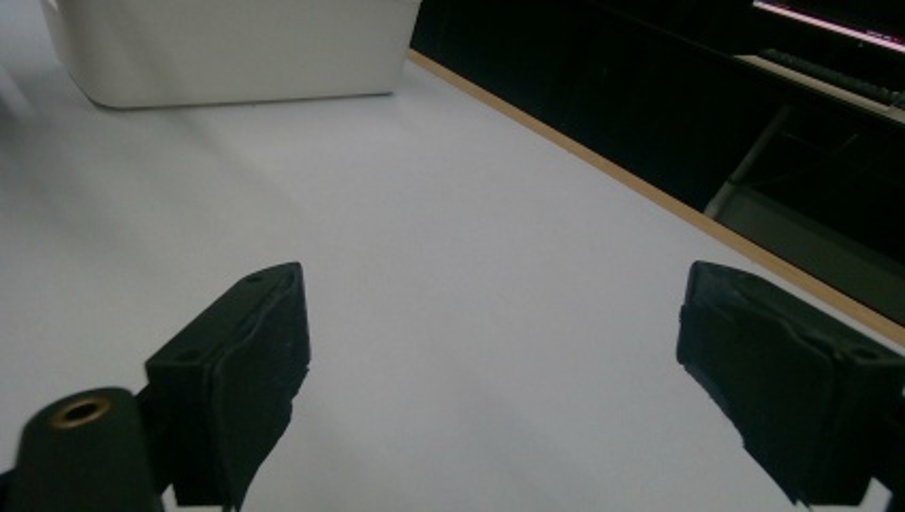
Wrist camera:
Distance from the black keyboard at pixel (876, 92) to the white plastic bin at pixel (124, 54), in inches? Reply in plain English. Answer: Close to 60.7 inches.
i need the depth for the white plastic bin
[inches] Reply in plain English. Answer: Approximately 11.4 inches.
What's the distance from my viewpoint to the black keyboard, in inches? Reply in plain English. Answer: That's 44.9 inches.
